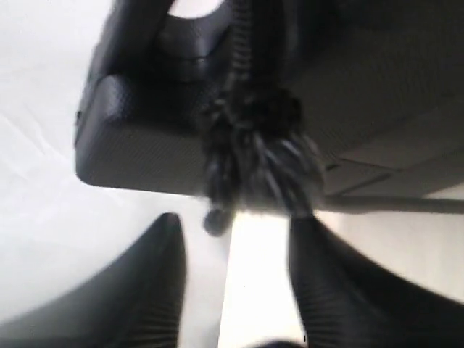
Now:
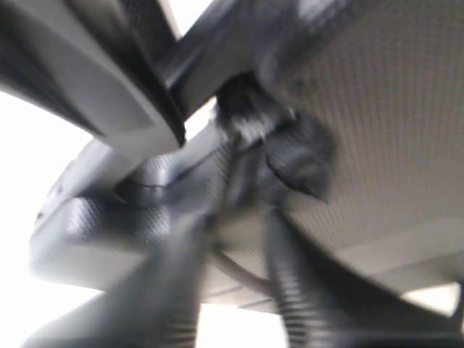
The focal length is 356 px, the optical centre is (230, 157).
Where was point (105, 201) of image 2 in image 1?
[141, 76]
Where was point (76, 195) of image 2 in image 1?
[107, 72]
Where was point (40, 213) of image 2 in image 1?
[79, 112]
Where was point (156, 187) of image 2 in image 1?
[197, 59]
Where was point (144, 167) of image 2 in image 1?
[181, 36]
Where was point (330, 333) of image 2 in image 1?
on the gripper
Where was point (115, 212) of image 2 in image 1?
[155, 88]
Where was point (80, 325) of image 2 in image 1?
on the gripper
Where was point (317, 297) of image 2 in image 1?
on the gripper
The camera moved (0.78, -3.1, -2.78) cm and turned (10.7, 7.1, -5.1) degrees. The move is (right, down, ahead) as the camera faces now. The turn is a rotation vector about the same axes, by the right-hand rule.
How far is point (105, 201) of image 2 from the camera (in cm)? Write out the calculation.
Match in image 1: (141, 76)
Lens distortion: small
With the camera's turn undone = (141, 76) rotated by (-10.7, -7.1, 5.1) degrees = (100, 132)
Disparity in y = 132 - 201 = -69 px
Pixels from centre = 132 - 157 = -25 px
Depth = (focal length * move down - pixels from centre * move ahead) / disparity = (356 * (-3.1) - (-25) * (-2.78)) / (-69) = (-1103.6 - 69.5) / (-69) = -1173.1 / (-69) = 17.0 cm
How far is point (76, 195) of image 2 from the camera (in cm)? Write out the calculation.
Match in image 1: (107, 72)
Lens distortion: small
With the camera's turn undone = (107, 72) rotated by (-10.7, -7.1, 5.1) degrees = (65, 125)
Disparity in y = 125 - 195 = -70 px
Pixels from centre = 125 - 157 = -32 px
Depth = (focal length * move down - pixels from centre * move ahead) / disparity = (356 * (-3.1) - (-32) * (-2.78)) / (-70) = (-1103.6 - 88.96) / (-70) = -1192.56 / (-70) = 17.0 cm
